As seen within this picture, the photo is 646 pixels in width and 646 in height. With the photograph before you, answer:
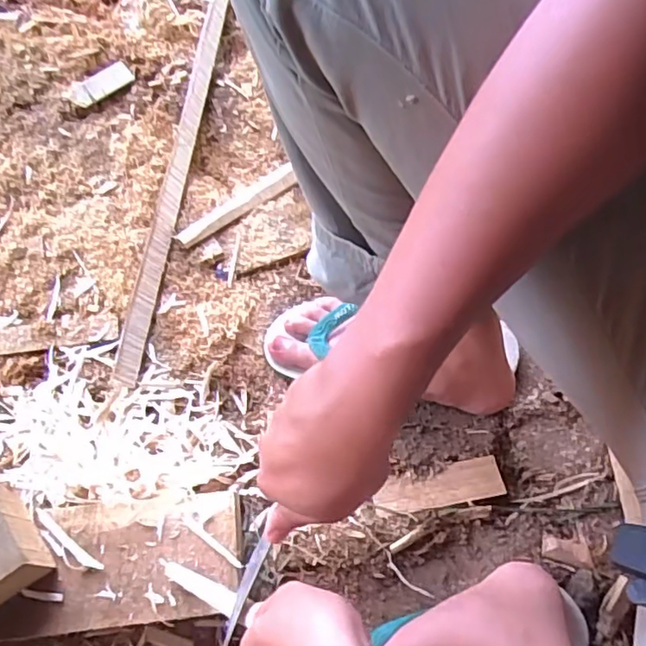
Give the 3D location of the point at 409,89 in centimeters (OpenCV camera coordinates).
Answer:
(4.6, -12.3, 30.6)

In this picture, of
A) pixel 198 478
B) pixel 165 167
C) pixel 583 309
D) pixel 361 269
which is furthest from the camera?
pixel 165 167

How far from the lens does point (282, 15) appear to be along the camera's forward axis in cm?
30.3

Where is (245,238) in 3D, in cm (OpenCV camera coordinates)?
(-8.5, -9.3, 64.3)

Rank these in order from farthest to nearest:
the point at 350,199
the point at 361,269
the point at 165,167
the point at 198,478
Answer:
the point at 165,167 > the point at 198,478 > the point at 361,269 > the point at 350,199

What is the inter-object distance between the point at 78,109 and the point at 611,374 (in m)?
0.628

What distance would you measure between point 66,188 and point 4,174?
0.064m

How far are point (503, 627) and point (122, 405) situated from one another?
0.378 metres

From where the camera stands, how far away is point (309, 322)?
0.605 m

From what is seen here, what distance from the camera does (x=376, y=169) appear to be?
37.5 centimetres

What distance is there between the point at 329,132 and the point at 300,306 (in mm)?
280

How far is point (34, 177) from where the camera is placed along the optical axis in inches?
25.22

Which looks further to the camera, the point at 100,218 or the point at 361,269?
the point at 100,218

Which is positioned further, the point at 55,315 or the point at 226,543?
the point at 55,315

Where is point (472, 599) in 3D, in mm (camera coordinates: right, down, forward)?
(121, 224, 469)

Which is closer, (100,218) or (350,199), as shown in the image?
(350,199)

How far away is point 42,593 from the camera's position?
1.517ft

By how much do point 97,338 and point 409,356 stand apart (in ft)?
1.304

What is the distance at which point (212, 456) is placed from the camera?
54.8cm

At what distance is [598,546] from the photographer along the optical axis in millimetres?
544

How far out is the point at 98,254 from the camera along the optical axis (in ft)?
1.988

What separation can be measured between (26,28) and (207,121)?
0.246m

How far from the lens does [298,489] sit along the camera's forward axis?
33.6 centimetres
